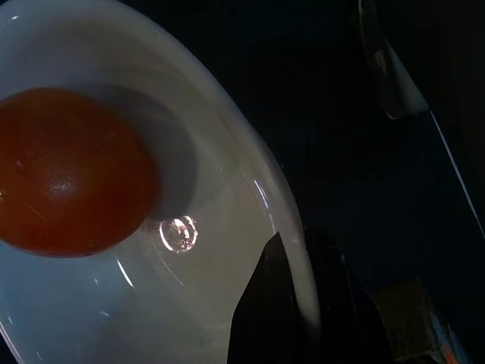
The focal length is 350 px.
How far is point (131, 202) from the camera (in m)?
0.120
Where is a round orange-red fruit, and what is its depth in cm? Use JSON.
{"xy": [74, 173], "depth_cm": 9.9}
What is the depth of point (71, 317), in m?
0.159
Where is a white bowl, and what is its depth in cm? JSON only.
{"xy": [173, 293], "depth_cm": 15.3}
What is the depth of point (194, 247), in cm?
13.9
